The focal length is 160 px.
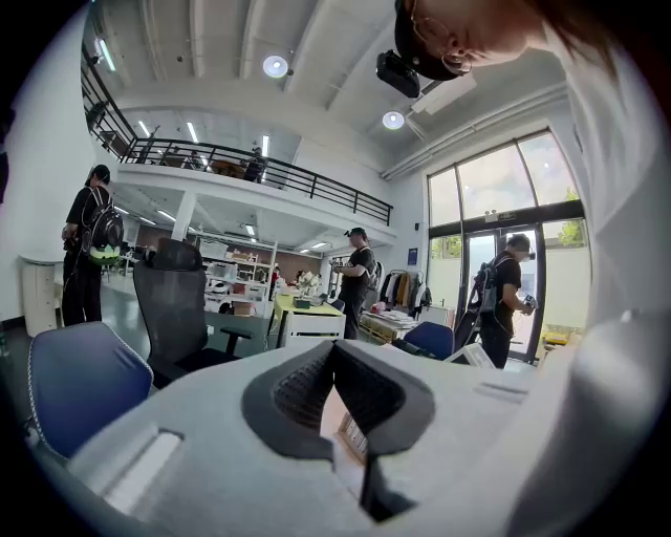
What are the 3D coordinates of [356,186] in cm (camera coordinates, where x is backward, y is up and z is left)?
(-451.7, 238.7, -72.2)

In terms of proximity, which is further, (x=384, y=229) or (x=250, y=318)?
(x=384, y=229)

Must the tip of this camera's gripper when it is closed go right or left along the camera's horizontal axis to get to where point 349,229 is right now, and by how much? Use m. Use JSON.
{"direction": "right", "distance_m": 0.410}

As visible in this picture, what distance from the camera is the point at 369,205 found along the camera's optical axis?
4707 mm

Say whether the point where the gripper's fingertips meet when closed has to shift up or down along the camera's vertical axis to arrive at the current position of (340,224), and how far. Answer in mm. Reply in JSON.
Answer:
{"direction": "up", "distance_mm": 1029}

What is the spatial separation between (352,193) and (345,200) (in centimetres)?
34.7

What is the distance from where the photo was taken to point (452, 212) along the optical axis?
334.6 centimetres

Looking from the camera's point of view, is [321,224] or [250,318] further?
[321,224]

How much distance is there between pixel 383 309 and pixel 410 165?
4.194 metres

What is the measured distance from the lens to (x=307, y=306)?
1.539m

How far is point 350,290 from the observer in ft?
6.506

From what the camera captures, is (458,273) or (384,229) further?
(384,229)

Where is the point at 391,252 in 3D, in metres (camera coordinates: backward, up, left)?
(-4.601, 0.352, -1.763)

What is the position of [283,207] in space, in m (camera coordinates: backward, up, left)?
(-3.260, 1.246, 1.093)

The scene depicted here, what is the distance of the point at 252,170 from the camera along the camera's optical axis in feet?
10.873

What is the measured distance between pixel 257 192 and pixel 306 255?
17.648 feet

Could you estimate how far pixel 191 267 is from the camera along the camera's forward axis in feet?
2.641

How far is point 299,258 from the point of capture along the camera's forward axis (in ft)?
26.553

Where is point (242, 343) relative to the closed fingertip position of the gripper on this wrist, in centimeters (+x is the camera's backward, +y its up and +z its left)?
(-196.8, -117.7, 140.4)

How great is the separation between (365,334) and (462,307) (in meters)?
2.223

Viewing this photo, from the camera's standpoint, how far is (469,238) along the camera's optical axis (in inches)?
114.09

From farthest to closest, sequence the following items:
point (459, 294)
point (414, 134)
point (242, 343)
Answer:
1. point (414, 134)
2. point (459, 294)
3. point (242, 343)

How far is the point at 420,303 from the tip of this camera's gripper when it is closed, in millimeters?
3648

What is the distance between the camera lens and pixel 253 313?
3.530m

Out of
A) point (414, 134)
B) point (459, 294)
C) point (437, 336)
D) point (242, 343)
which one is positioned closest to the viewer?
point (437, 336)

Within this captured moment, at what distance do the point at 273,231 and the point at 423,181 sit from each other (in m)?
5.117

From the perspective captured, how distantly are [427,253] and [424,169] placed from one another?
8.270ft
